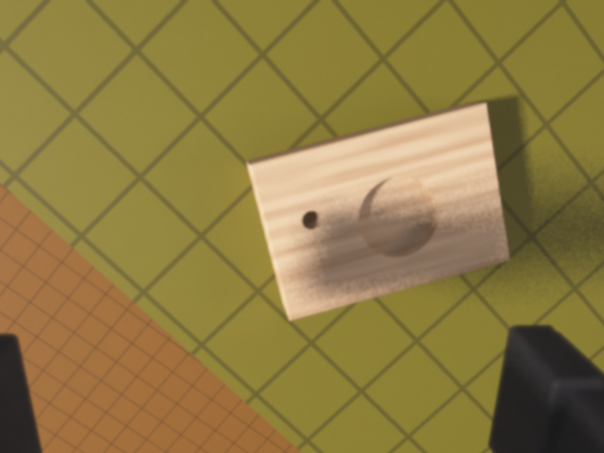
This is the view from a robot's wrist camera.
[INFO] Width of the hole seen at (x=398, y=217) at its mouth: 24 millimeters
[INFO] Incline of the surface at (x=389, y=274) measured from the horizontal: 0°
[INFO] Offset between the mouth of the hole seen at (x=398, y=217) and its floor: 4 millimeters
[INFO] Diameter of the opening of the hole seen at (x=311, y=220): 5 millimeters
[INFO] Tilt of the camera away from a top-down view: 15°
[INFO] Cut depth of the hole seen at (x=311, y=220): 8 millimeters
